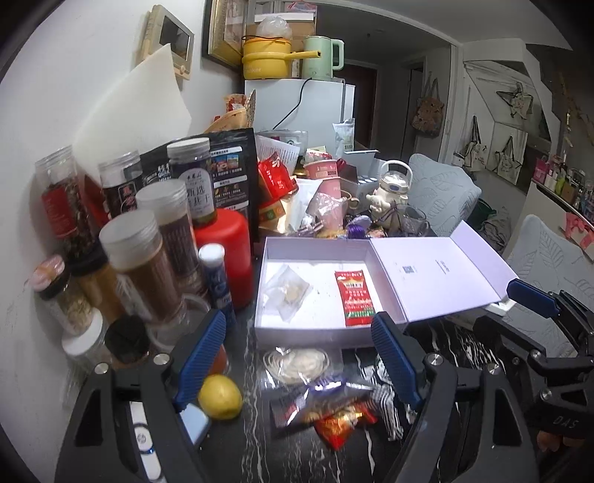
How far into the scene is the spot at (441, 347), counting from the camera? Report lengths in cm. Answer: Roughly 31.3 centimeters
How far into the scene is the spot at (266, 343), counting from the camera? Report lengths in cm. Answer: Roughly 30.8 centimeters
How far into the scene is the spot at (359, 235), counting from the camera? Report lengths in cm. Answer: Roughly 47.5 centimeters
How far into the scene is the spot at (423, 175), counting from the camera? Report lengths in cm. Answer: Roughly 80.1 centimeters
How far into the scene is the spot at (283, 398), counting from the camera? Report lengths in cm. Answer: Roughly 24.1 centimeters
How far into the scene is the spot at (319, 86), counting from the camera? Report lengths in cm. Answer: Roughly 83.7 centimeters
